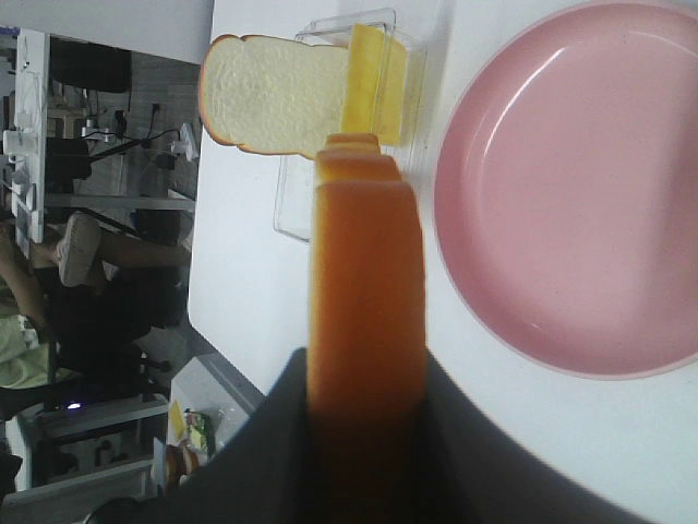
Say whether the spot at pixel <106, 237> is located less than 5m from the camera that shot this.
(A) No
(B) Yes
(B) Yes
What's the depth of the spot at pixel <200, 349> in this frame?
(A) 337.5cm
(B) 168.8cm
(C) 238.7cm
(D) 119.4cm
(C) 238.7cm
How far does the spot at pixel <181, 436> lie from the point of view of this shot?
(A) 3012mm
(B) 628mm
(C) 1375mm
(C) 1375mm
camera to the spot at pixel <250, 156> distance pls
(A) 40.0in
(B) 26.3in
(B) 26.3in
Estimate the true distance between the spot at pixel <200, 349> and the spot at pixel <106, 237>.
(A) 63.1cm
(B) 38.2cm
(A) 63.1cm
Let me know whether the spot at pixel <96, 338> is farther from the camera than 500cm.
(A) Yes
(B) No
(B) No
